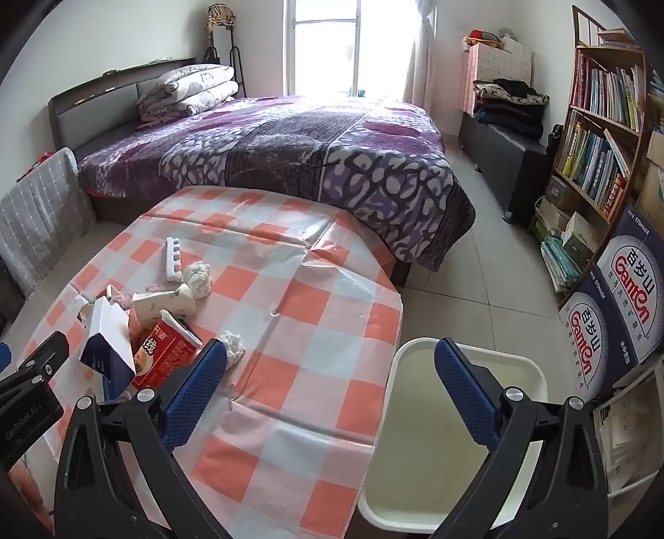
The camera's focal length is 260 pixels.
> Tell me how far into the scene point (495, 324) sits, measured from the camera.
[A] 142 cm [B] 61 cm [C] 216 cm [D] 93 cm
[B]
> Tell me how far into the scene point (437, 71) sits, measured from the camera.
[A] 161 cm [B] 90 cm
[A]
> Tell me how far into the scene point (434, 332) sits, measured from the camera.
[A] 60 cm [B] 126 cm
[A]
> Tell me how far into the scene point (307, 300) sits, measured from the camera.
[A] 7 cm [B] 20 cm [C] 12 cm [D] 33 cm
[D]
